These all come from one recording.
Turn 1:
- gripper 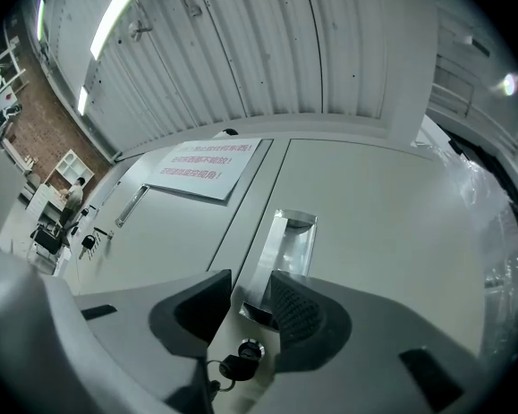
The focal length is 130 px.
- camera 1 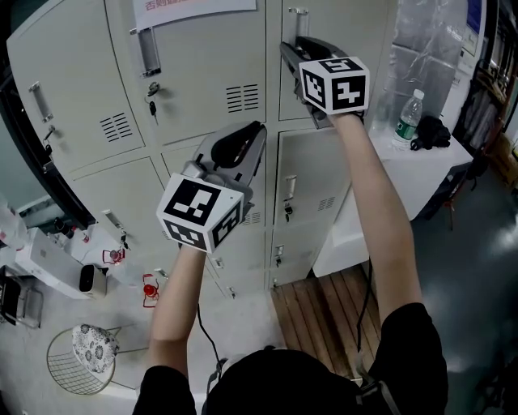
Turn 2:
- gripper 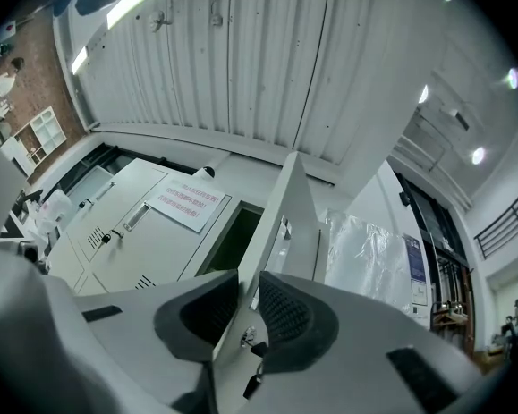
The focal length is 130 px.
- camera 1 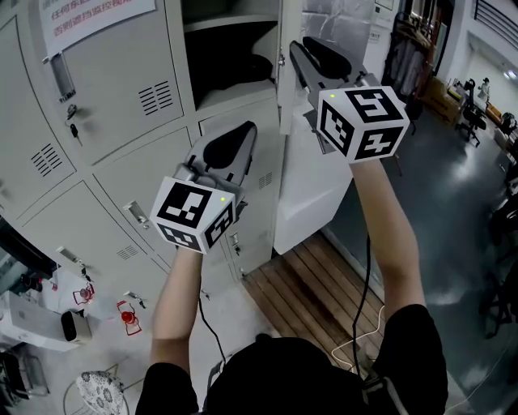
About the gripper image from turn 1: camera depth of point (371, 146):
17 centimeters.
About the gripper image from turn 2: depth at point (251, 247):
13 centimeters.
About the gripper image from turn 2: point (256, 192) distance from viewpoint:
110 centimeters.
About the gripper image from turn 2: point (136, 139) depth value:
159 centimeters.
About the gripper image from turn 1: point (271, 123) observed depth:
106 centimeters.
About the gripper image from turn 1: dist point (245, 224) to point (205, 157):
17 centimeters.
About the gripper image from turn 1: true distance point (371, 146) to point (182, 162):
34 centimeters.
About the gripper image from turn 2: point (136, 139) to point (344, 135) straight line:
286 centimeters.
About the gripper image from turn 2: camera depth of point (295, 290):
8 centimeters.
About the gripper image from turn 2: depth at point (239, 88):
100 centimeters.
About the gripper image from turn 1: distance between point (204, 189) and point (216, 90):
147 centimeters.
